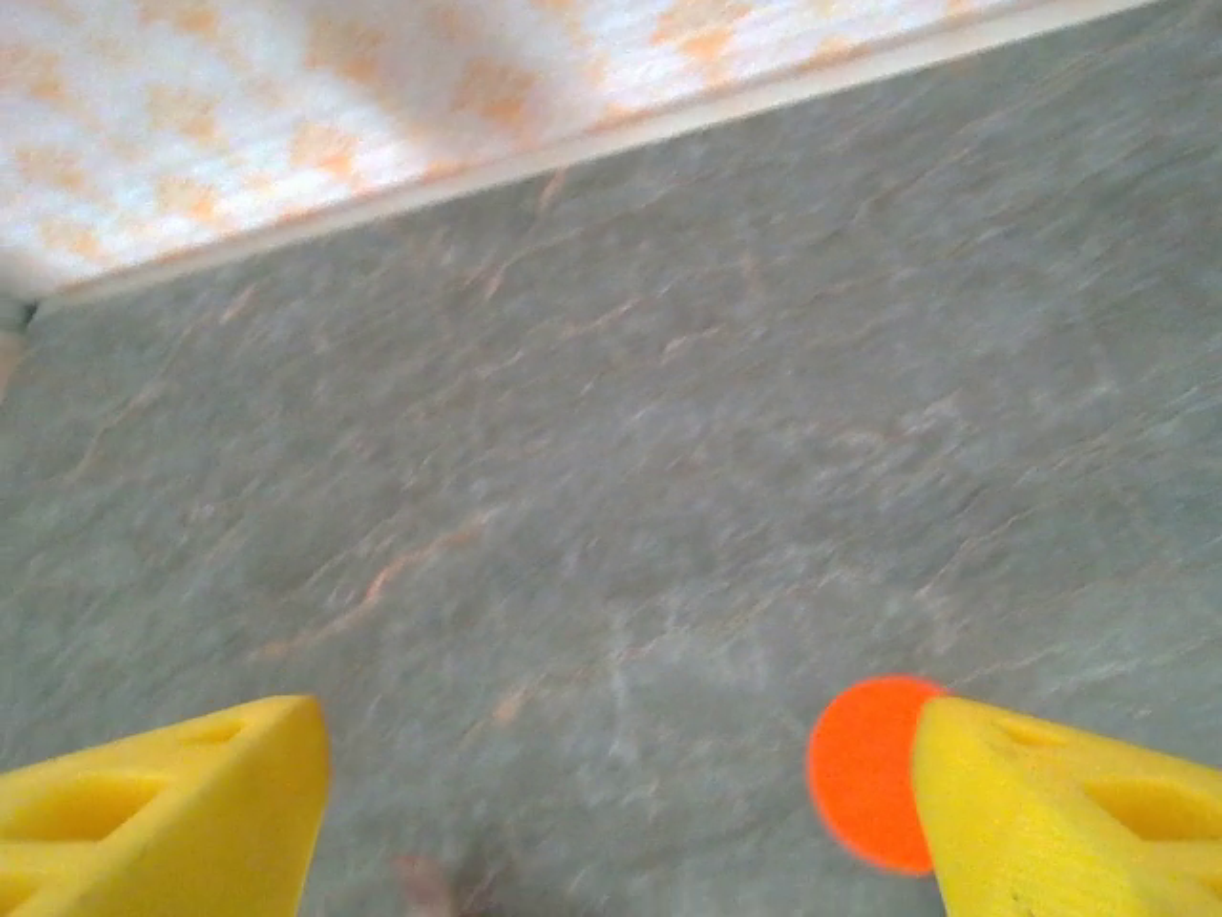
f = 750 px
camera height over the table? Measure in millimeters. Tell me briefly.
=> The camera is at 345 millimeters.
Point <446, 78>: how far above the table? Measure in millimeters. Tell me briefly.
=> It's 57 millimeters up.
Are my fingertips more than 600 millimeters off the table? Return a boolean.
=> False
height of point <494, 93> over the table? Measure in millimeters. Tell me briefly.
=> It's 36 millimeters up.
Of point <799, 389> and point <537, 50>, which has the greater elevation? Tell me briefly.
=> It's point <537, 50>.
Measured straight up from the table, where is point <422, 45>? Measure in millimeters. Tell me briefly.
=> Its height is 83 millimeters.
